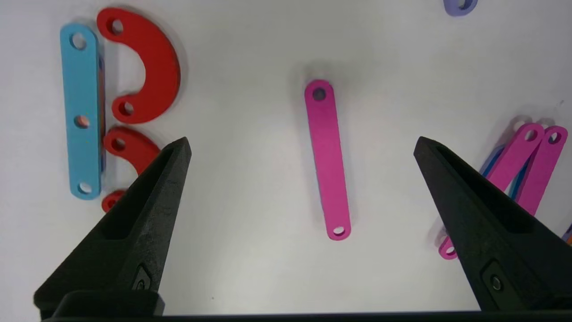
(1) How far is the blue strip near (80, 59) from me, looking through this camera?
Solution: 0.18 meters
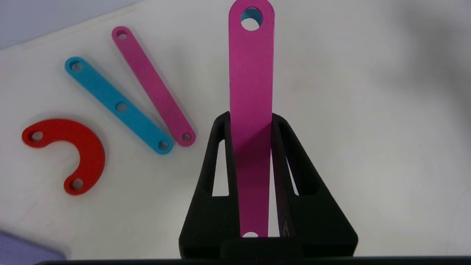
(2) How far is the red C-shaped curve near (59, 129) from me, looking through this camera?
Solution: 0.20 meters
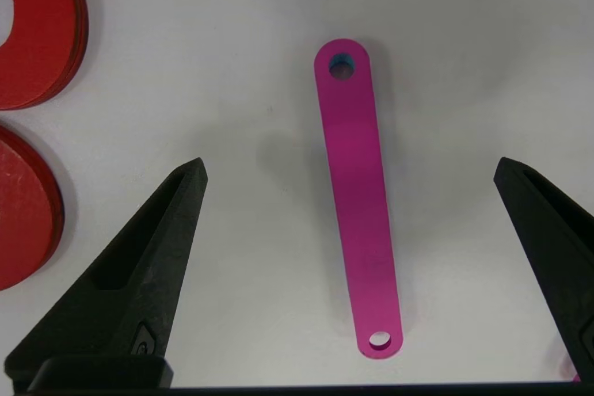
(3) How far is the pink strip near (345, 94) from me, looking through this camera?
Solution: 0.13 meters
